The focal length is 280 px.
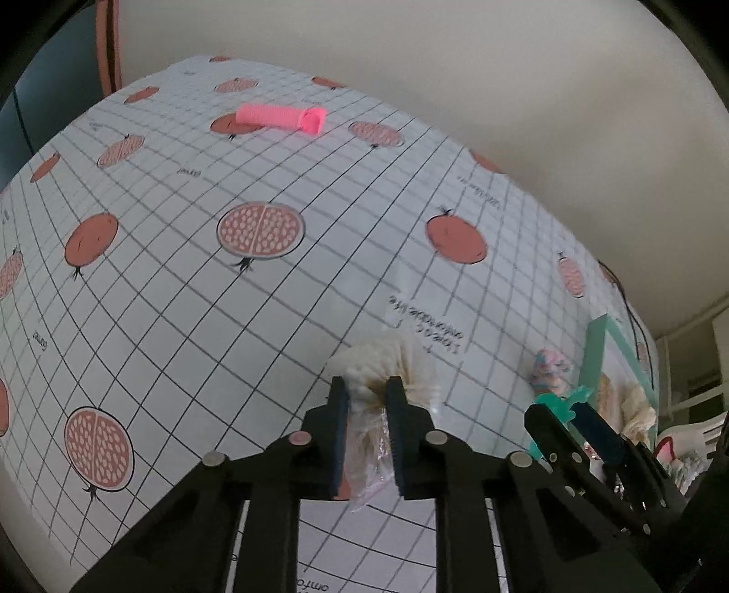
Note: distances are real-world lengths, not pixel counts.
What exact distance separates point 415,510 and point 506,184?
1.359 feet

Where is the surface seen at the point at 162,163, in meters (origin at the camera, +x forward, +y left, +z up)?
(0.194, 0.197, 0.147)

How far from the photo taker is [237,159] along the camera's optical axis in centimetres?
21.7

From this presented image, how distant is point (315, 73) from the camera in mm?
352

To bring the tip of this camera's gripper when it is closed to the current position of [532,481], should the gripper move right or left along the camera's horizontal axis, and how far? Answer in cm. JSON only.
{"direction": "right", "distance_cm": 4.2}

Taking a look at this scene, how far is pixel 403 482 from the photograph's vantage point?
61 mm

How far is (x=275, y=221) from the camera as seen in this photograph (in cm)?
20.1

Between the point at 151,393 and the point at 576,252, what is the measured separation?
53.2 cm

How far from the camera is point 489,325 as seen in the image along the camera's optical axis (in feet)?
0.726

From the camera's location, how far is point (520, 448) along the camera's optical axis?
0.184 metres

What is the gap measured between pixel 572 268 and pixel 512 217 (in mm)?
123

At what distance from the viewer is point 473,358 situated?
0.668 ft

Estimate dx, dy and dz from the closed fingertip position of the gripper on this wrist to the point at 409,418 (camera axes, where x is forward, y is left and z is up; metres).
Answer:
(-0.046, -0.015, 0.001)

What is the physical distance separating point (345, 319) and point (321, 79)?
425mm

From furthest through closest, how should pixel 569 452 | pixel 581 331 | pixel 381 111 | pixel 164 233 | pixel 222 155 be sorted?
pixel 381 111 → pixel 581 331 → pixel 222 155 → pixel 164 233 → pixel 569 452

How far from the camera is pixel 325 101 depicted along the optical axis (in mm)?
306

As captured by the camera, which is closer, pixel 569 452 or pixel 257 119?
pixel 569 452

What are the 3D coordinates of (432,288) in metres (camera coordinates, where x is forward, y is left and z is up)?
(0.218, -0.055, 0.020)

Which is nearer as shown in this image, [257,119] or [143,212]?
[143,212]

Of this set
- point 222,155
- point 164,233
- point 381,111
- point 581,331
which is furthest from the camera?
point 381,111

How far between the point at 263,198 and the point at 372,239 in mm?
97

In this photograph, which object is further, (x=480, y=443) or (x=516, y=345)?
(x=516, y=345)

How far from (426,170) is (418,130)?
10.8 cm

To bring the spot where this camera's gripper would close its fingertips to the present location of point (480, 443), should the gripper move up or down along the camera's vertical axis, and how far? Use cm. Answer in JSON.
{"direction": "down", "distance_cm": 6.0}

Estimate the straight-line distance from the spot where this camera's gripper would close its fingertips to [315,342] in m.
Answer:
0.054

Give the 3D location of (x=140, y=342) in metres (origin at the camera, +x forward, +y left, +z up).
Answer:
(0.137, 0.142, -0.018)

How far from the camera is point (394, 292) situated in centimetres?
20.5
